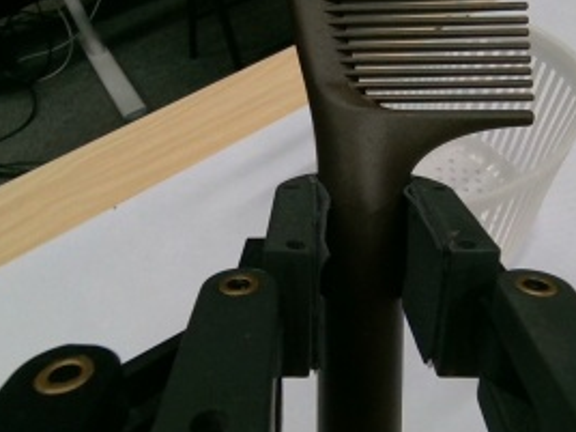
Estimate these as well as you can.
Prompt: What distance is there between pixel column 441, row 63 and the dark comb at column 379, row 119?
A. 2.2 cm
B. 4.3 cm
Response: A.

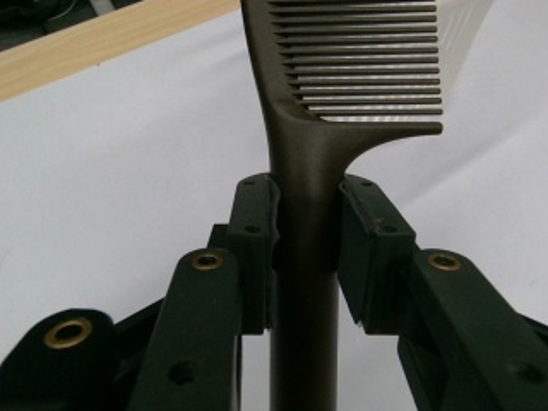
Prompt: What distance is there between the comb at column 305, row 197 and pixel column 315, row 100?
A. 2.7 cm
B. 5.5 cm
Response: A.

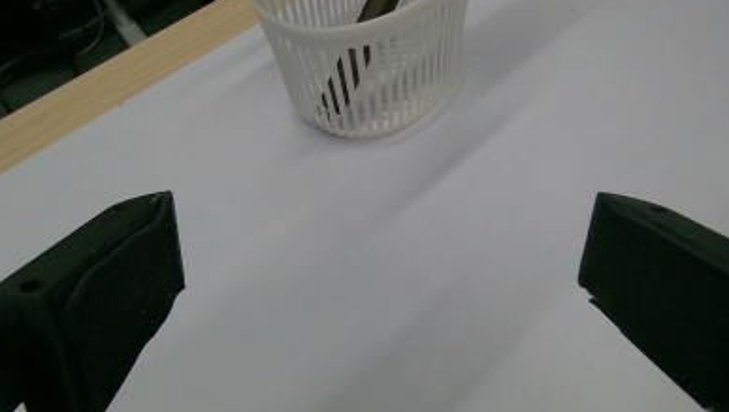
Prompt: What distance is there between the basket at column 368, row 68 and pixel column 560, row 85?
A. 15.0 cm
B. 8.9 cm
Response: A.

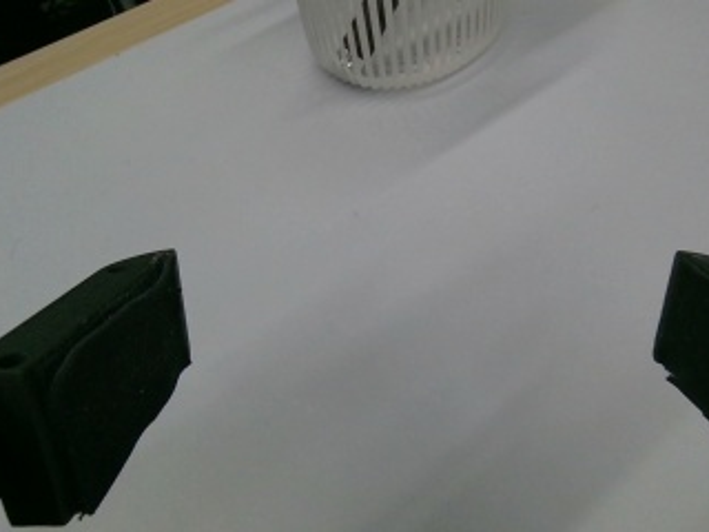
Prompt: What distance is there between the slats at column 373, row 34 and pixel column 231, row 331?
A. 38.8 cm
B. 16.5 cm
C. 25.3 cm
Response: B.

